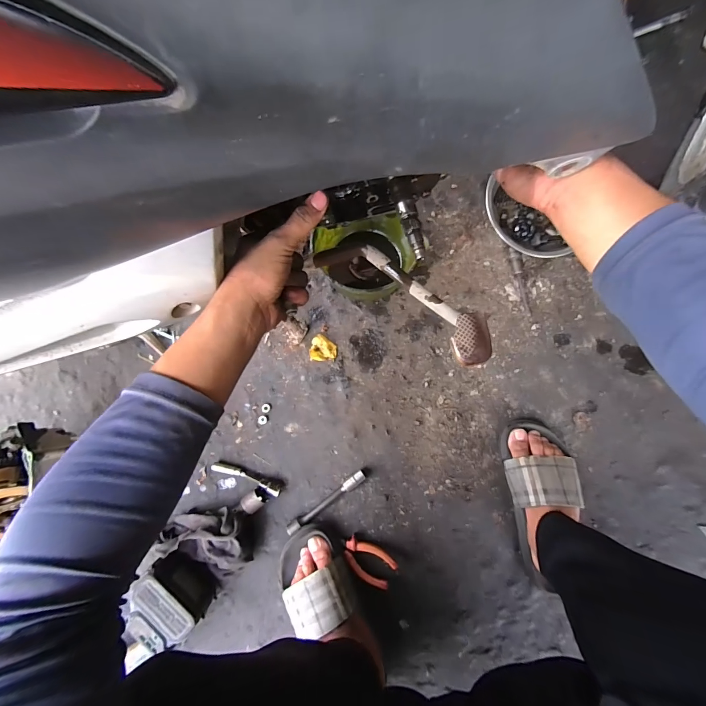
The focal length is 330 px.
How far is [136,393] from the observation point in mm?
240

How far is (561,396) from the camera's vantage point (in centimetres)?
59.4

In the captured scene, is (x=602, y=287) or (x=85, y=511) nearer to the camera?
(x=85, y=511)

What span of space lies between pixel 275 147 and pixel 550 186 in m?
0.24

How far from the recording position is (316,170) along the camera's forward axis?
7.23 inches

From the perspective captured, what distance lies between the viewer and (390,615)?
0.56m

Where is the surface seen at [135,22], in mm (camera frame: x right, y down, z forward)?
(-68, -104, 104)

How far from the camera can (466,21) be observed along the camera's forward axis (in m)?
0.14

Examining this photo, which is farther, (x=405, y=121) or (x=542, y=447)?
(x=542, y=447)

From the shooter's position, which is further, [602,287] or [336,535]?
[336,535]

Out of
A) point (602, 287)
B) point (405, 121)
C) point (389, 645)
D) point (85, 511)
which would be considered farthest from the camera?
point (389, 645)

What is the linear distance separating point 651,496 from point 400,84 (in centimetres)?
76.2

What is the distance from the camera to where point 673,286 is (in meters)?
0.22

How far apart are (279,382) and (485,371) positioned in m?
0.38

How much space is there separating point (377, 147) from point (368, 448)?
1.637 ft

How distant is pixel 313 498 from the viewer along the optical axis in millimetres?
581

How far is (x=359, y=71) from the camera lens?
0.14m

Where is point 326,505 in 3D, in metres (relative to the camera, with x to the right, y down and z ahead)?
(-0.046, 0.261, 0.569)

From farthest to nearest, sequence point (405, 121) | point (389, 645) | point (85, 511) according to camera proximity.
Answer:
point (389, 645) → point (85, 511) → point (405, 121)

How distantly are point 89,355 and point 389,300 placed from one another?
0.57 m

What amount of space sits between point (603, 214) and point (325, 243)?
1.439ft

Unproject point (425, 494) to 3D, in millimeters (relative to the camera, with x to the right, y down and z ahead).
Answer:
(128, 250, 584)

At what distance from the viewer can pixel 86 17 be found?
9.8cm
